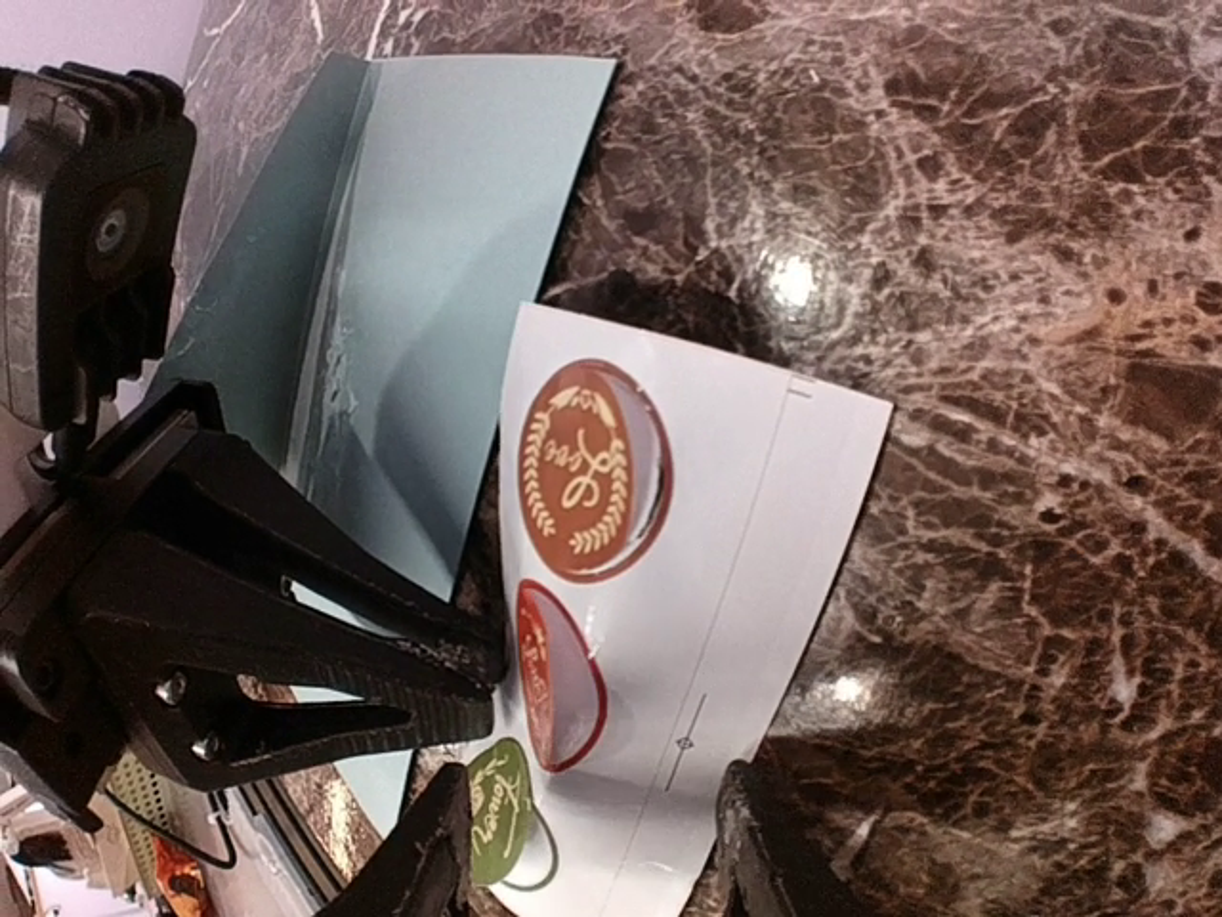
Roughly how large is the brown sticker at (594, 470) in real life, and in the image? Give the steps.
True size ≈ 3.5 cm
Edge pixels: (594, 362), (594, 579)
Apparent size = 579 - 362 = 217 px
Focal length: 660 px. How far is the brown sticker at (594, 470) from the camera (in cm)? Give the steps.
Depth = focal length × true size / apparent size = 660 × 3.5 / 217 = 10.6 cm
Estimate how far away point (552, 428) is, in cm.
10.8
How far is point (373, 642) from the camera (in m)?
0.110
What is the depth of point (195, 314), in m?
0.157
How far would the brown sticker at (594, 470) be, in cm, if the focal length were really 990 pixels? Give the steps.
Depth = focal length × true size / apparent size = 990 × 3.5 / 217 = 16.0 cm
